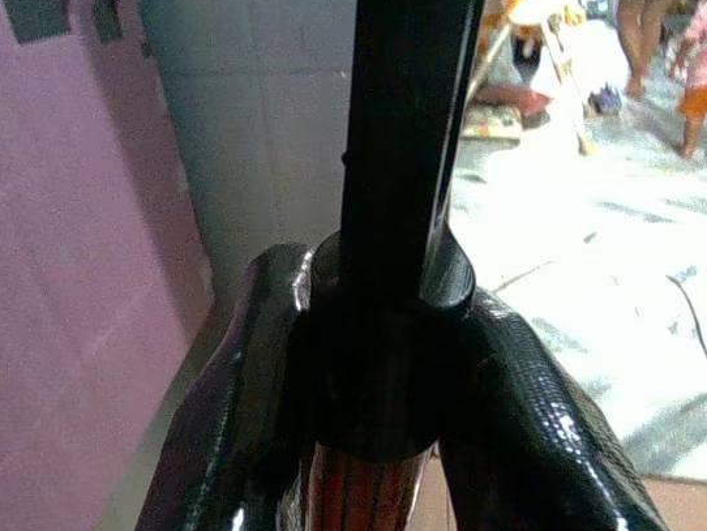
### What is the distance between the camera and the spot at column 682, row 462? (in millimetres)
Depth: 1034 mm.

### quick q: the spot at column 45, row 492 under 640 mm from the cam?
Yes.

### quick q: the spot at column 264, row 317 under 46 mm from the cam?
No.

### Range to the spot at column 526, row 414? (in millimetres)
61 mm, roughly.

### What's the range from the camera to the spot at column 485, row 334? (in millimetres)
Close to 72 mm.

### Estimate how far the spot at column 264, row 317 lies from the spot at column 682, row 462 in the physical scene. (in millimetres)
Estimated: 1213 mm.

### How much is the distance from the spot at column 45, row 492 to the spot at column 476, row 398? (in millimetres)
About 460 mm apart.

